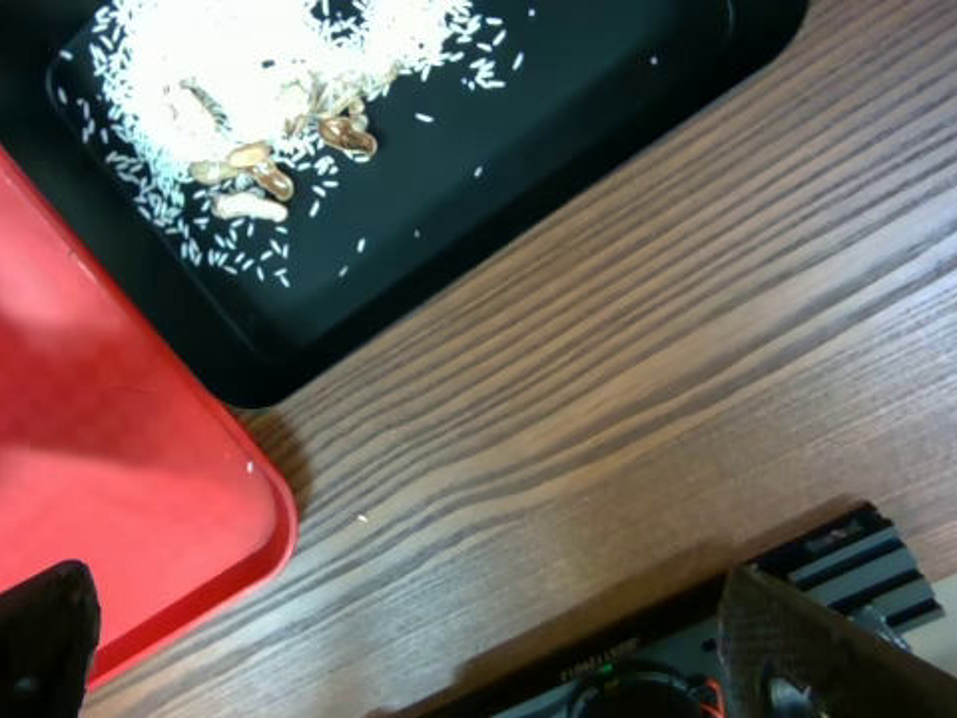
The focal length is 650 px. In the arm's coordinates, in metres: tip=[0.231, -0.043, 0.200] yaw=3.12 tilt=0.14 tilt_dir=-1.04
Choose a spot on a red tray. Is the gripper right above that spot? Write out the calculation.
Red tray: pixel (64, 451)
Spot straight below the gripper: (443, 293)
Offset right in the picture ≈ -0.199 m
Offset up in the picture ≈ -0.091 m
Picture right, in the arm's axes = (cos(yaw), sin(yaw)) = (cos(3.12), sin(3.12)) = (-1.000, 0.022)
Picture up, in the arm's axes = (-sin(yaw), cos(yaw)) = (-0.022, -1.000)
Move = offset right × picture right + offset up × picture up = -0.199 × (-1.000, 0.022) + (-0.091) × (-0.022, -1.000) = (0.201, 0.087) m
New position = tip + move = (0.231, -0.043) + (0.201, 0.087) = (0.432, 0.044) m
Length of the move = √(0.201² + 0.087²) = 0.219 m
Lined up (within 0.02 m)? 0.219 ≥ 0.02, so no
